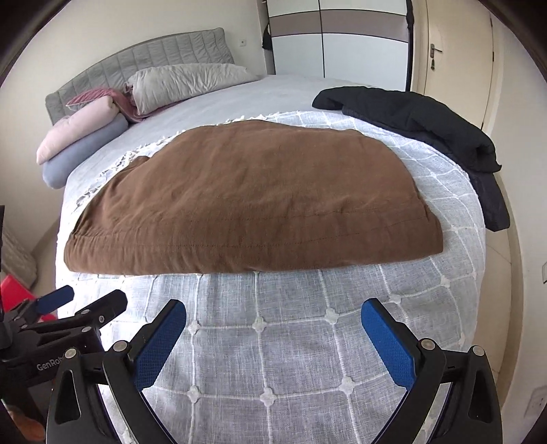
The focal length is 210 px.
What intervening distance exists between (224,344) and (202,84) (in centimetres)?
138.4

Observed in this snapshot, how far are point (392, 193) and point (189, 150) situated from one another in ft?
1.206

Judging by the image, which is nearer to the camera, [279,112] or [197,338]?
[197,338]

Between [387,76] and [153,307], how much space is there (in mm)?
2137

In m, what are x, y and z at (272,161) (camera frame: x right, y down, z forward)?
(-0.002, -0.122, 0.325)

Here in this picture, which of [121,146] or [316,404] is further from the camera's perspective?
[121,146]

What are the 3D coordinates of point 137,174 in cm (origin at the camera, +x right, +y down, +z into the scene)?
(-28.5, -13.0, 36.3)

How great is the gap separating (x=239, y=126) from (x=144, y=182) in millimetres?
238

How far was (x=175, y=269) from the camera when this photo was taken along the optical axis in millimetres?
234

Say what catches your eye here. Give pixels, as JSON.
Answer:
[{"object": "headboard", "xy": [144, 58]}, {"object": "black garment", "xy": [421, 120]}, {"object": "brown garment", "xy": [253, 202]}]

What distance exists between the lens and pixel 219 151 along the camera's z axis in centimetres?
36.2

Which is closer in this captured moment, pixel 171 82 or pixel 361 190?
pixel 361 190

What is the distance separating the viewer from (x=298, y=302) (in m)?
0.213

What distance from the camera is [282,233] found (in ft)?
0.759

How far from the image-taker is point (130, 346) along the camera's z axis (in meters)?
0.063

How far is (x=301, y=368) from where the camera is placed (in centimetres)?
16.3

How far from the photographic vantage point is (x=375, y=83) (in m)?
1.369

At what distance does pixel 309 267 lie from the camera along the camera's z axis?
21.8 cm
